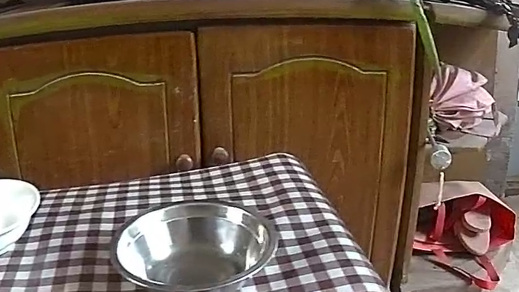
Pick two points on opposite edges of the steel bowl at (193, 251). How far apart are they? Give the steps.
True size ≈ 16.2 cm
Edge pixels: (111, 259), (276, 248)
Size in pixels = √((276 − 111)² + (259 − 248)²) = 165 px
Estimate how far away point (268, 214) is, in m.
0.64
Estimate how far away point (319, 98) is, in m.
0.84
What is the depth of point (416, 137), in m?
0.91
